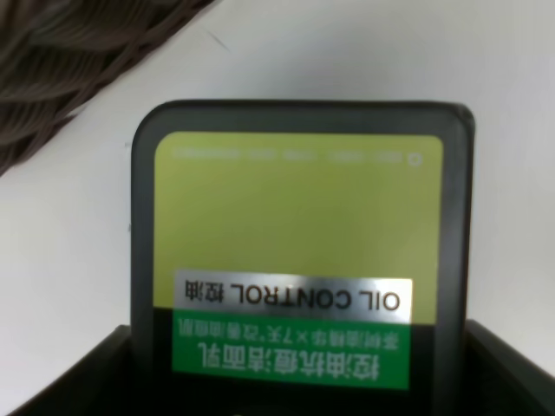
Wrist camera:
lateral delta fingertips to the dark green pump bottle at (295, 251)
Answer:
1 mm to the left.
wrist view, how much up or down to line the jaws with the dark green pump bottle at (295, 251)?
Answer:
33 mm up.
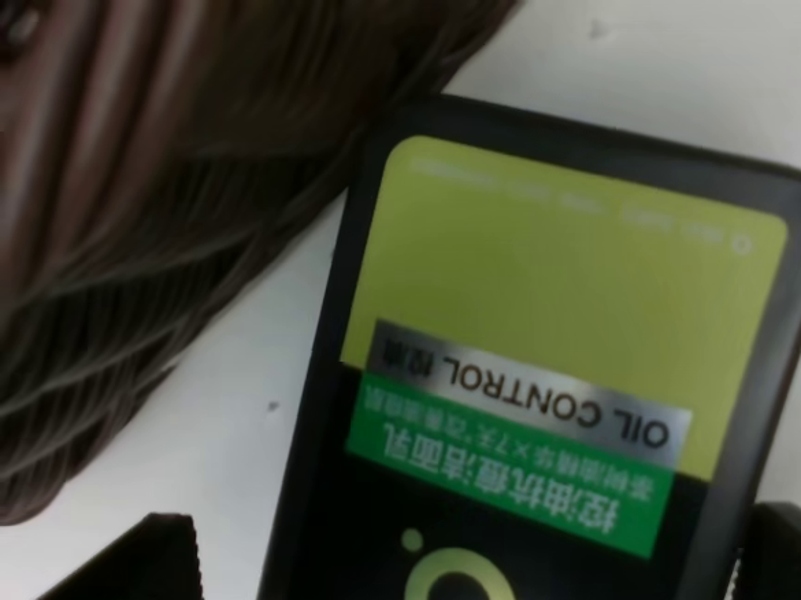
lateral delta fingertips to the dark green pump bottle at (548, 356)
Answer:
10 mm to the right.
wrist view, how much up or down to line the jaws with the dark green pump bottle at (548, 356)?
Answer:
33 mm up.
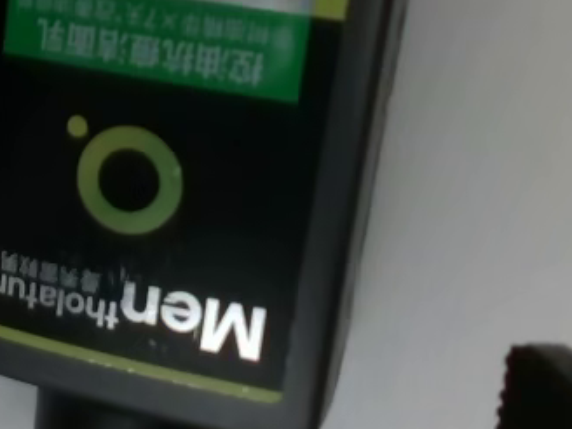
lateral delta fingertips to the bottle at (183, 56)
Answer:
3 mm to the right.
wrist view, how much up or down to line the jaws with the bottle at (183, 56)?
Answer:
29 mm up.
